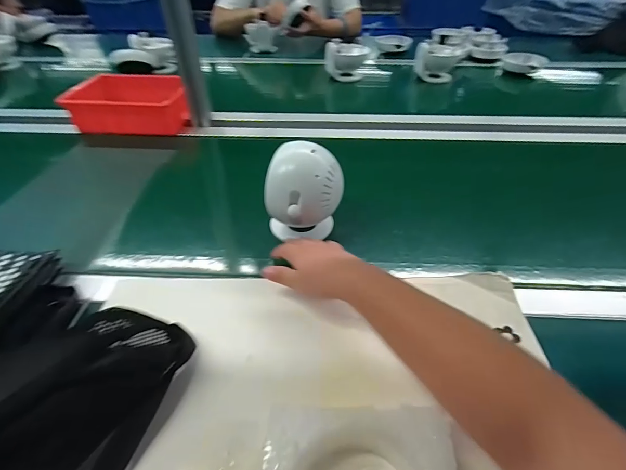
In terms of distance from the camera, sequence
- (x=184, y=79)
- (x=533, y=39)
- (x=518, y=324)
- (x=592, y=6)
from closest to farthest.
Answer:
1. (x=518, y=324)
2. (x=184, y=79)
3. (x=592, y=6)
4. (x=533, y=39)

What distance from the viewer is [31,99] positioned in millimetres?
1124

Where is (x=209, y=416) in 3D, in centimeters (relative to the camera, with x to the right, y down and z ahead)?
(-9.6, 16.8, 31.7)

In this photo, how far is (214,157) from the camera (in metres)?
0.81

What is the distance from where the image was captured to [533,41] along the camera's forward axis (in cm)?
146.4

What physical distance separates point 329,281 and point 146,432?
21.1 cm

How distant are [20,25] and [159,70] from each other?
66.1 centimetres

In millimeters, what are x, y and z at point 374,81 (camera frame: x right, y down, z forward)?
(191, -479, 1068)

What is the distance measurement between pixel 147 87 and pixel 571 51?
150.3cm

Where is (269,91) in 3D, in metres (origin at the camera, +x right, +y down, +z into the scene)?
(-0.201, -0.656, 1.564)

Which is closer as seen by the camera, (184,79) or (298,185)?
(298,185)

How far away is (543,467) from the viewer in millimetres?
223

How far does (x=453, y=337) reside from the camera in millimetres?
283

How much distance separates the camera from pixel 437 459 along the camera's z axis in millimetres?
265

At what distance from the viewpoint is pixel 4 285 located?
383 millimetres

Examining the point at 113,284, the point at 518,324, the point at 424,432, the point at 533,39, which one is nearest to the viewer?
the point at 424,432

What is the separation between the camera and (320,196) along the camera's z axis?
43.8 centimetres

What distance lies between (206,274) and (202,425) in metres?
0.20

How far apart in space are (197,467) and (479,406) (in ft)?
0.76

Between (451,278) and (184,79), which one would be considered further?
(184,79)

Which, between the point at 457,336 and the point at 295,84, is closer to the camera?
the point at 457,336

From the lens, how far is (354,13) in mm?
1387

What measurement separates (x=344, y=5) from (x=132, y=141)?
43.59 inches
